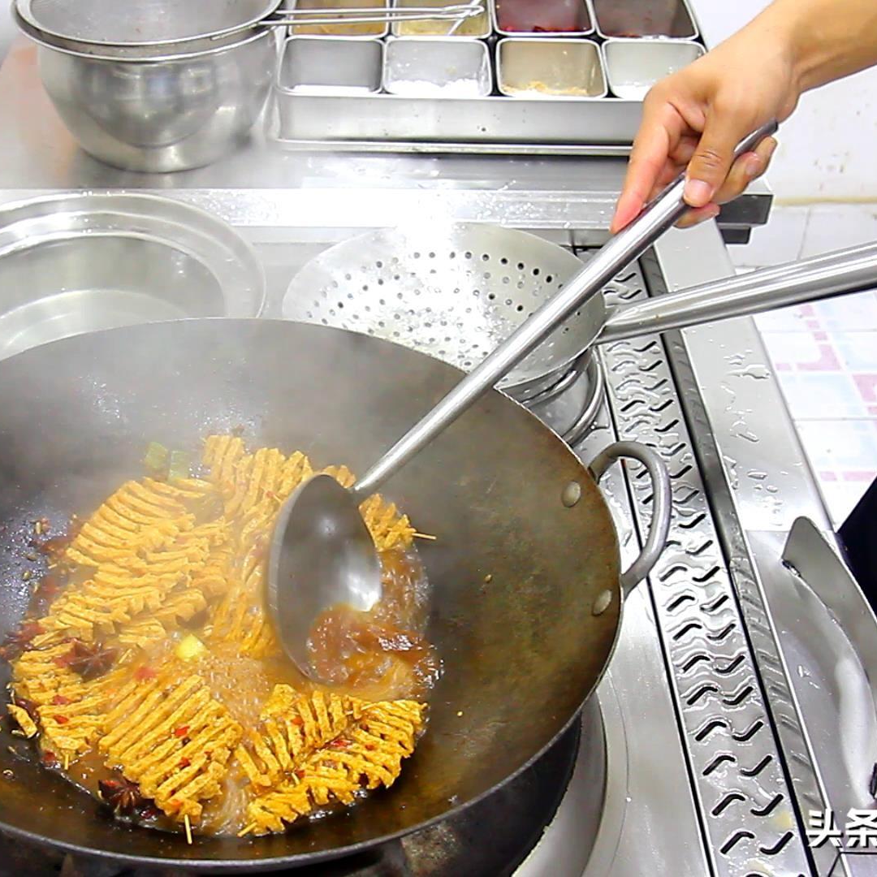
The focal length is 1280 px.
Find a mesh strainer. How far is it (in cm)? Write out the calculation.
Pixel: (450, 295)
Opposite edges: (297, 274), (602, 317)
Apparent size = sqrt((602 - 297)^2 + (317 - 274)^2) = 308 px
True size: about 21.6 cm
Depth = focal length * true size / apparent size = 1280 * 21.6 / 308 = 89.8 cm
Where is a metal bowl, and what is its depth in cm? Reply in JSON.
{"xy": [58, 278], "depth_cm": 94.5}
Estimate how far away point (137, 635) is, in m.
0.680
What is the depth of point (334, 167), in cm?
106.8
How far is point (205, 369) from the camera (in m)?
0.789
